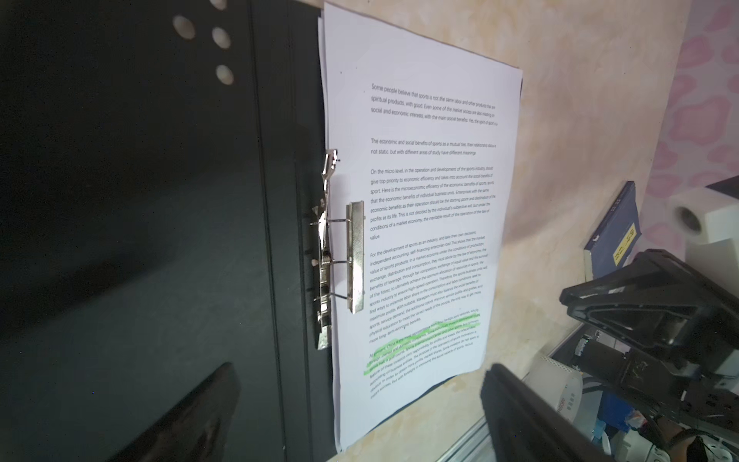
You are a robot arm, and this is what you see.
Give me the difference in range between the metal spine clip at (355, 256) and the point at (231, 210), the first being farther. Reply in plain English.
Answer: Depth-wise, the metal spine clip at (355, 256) exceeds the point at (231, 210) by 22 mm.
Which of the point at (308, 141) and the dark blue booklet at (612, 227) is at the greater distance from the camera? Reply in plain English.
Answer: When the point at (308, 141) and the dark blue booklet at (612, 227) are compared by camera distance, the farther is the dark blue booklet at (612, 227).
Distance, the metal spine clip at (355, 256) to the point at (93, 362)? Reply in plain English.
Answer: The point at (93, 362) lies at a distance from the metal spine clip at (355, 256) of about 140 mm.
Between the point at (308, 141) and the point at (610, 297), what's the distance? Reply in plain English.
Answer: The distance of the point at (308, 141) from the point at (610, 297) is about 284 mm.
does the point at (538, 356) sit further than 220 mm away from the lens
Return a boolean.
Answer: True
